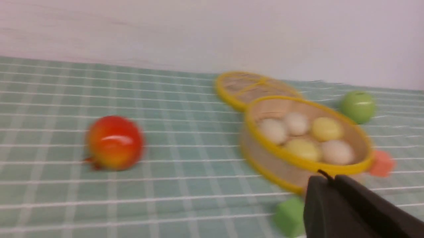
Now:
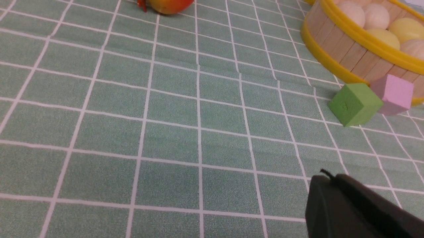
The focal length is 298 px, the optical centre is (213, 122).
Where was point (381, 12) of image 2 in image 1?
[298, 119]
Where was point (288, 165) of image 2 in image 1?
out of view
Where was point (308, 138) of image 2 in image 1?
out of view
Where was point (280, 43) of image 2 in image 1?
[224, 165]
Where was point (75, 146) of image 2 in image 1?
out of view
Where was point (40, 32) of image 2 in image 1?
[9, 223]
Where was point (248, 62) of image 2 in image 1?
[197, 196]
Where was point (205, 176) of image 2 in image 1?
out of view
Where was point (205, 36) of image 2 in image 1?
[156, 179]
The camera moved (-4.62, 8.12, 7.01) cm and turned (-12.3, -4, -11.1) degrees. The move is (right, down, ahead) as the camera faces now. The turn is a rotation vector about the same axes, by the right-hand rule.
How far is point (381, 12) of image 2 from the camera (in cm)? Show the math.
Same point in image 1: (298, 119)
Lens distortion: small
Without the rotation = (298, 119) rotated by (12.3, 4, 11.1) degrees = (328, 73)
Parallax in y = 73 - 12 = 61 px
Pixels from centre = 73 - 122 = -49 px
Depth = (focal length * move down - pixels from centre * move ahead) / parallax = (298 * 8.12 - (-49) * 7.01) / 61 = (2419.76 - (-343.49)) / 61 = 2763.25 / 61 = 45.3 cm
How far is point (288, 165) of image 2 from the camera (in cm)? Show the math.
Same point in image 1: out of view, so can't triangulate
Depth ≈ 27.1 cm
